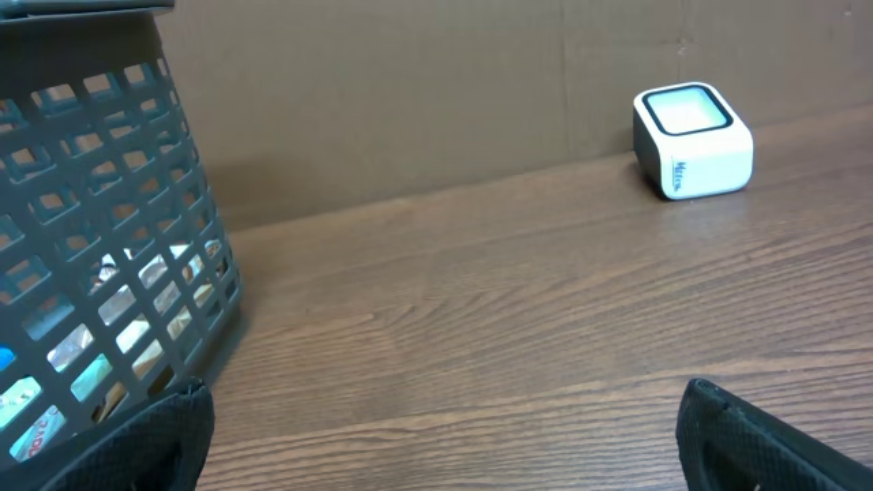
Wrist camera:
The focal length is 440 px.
[request] Checking alignment with the grey basket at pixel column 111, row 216: does the arm go left or right?
[reply] left
[request] fingertips to the grey basket, forward component along the tool axis only?
[reply] 0.179 m or so.
